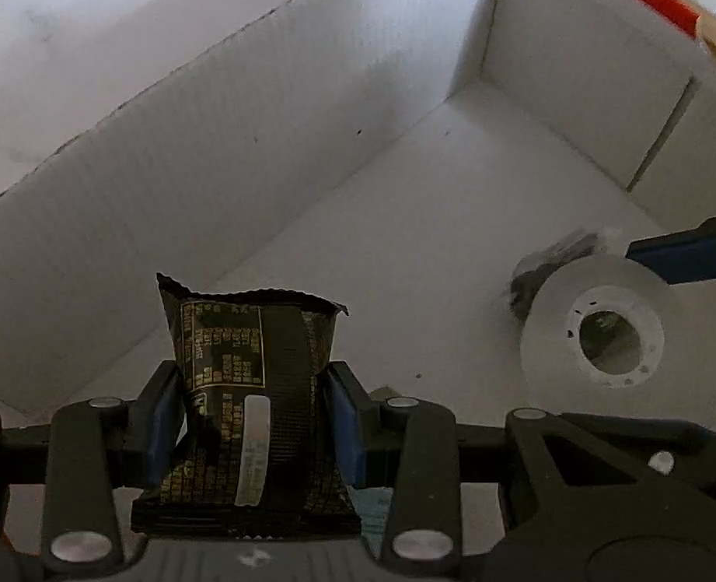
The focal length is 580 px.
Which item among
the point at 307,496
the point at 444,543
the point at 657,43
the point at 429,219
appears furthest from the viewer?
the point at 429,219

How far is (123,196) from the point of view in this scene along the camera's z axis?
0.201 metres

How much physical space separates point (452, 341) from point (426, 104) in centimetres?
12.8

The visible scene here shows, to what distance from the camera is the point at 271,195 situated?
0.265m

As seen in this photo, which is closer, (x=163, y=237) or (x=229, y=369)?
(x=229, y=369)

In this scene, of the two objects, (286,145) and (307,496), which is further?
(286,145)

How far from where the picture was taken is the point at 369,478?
0.106 m

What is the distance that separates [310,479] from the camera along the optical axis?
0.415 feet

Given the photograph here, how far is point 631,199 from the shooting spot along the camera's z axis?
0.959 ft

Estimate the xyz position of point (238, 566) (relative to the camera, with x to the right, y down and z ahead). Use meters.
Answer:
(-0.012, 0.031, 0.061)

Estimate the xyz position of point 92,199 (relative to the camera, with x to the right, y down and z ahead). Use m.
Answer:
(-0.091, -0.031, 0.190)

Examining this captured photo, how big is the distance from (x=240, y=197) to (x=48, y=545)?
0.205 metres

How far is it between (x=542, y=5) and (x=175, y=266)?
0.685ft

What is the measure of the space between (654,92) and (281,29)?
16.9 cm

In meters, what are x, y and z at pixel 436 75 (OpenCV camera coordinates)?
(0.044, -0.111, 0.298)

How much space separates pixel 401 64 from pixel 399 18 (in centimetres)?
2.6

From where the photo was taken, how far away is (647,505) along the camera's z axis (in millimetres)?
73

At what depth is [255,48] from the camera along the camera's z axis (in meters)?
0.204

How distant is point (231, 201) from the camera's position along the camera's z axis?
0.815 feet

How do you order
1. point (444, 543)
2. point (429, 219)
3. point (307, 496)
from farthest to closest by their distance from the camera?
point (429, 219)
point (307, 496)
point (444, 543)

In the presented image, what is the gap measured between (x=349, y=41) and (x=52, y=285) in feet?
0.512

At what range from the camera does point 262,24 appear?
0.649 feet
